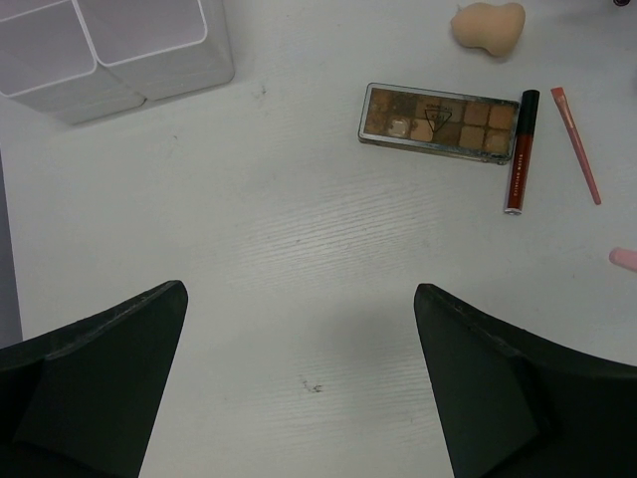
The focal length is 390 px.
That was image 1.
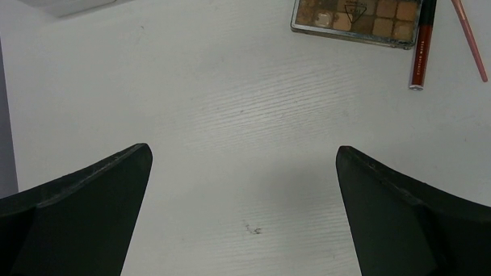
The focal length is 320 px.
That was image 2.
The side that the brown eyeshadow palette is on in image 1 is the right.
